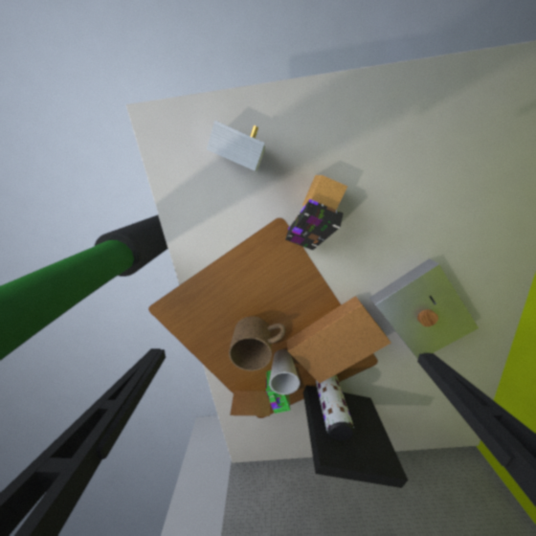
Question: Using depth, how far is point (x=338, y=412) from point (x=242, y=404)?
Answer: approximately 22.9 centimeters

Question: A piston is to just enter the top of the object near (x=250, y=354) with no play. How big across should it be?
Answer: approximately 8.0 centimeters

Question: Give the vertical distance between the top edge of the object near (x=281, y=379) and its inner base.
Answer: approximately 7.4 centimeters

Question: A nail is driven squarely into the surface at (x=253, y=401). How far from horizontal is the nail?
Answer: approximately 0 degrees

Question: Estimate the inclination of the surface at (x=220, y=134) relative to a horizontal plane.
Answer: approximately 0 degrees

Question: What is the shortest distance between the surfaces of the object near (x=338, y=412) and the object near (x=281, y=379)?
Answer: approximately 7.3 centimeters

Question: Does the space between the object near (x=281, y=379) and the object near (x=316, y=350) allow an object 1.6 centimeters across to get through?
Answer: no

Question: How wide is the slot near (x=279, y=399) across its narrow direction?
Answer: approximately 1.9 centimeters

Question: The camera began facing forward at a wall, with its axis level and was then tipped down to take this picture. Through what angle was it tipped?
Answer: approximately 68 degrees

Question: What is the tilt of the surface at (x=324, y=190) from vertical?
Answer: approximately 90 degrees

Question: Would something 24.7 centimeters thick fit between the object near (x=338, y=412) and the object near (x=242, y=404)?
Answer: no

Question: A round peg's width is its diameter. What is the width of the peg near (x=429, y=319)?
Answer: approximately 3.4 centimeters

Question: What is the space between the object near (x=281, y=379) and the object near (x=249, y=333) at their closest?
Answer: approximately 2.6 centimeters

